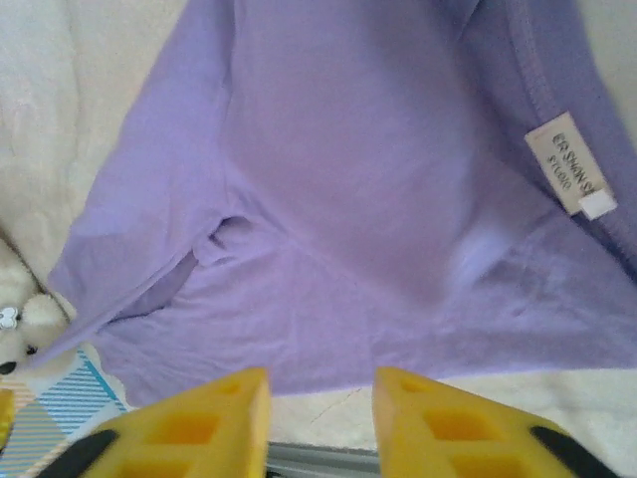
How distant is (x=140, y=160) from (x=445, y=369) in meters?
0.246

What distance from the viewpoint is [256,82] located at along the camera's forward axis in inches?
7.69

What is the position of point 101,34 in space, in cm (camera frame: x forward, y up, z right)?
(27.0, 14.4, -14.8)

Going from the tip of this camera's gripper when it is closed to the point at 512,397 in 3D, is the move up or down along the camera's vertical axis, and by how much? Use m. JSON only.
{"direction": "down", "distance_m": 0.057}

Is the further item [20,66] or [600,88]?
[20,66]

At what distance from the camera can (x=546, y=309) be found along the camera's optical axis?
18.8cm

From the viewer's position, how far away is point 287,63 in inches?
7.13

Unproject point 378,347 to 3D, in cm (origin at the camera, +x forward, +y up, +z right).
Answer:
(26.1, -7.1, 4.3)

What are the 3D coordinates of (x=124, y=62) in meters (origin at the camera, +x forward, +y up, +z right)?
(0.269, 0.124, -0.131)

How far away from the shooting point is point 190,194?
0.266 meters

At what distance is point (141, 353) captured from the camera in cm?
49.8

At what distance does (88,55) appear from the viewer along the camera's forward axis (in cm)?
28.8

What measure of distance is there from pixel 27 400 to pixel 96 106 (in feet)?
1.936

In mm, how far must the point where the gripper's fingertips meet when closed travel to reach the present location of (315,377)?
230

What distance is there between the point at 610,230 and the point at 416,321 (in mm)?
110

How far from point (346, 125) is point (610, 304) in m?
0.142

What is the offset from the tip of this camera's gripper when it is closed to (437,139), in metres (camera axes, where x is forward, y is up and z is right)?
(0.072, 0.078, 0.051)

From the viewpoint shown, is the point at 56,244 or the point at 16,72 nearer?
the point at 16,72

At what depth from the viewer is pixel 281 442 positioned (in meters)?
0.409

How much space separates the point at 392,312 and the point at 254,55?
0.538 ft

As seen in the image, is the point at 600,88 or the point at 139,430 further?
the point at 600,88

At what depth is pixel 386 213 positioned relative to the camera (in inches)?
7.47

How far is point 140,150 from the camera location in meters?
0.267

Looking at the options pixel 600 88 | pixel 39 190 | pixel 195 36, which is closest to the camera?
pixel 600 88

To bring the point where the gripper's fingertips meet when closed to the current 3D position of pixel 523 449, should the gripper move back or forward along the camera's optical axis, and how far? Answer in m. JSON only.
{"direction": "back", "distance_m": 0.036}

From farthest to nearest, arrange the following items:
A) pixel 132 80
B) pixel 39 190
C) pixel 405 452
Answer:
pixel 39 190, pixel 132 80, pixel 405 452

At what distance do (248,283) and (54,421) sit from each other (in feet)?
1.971
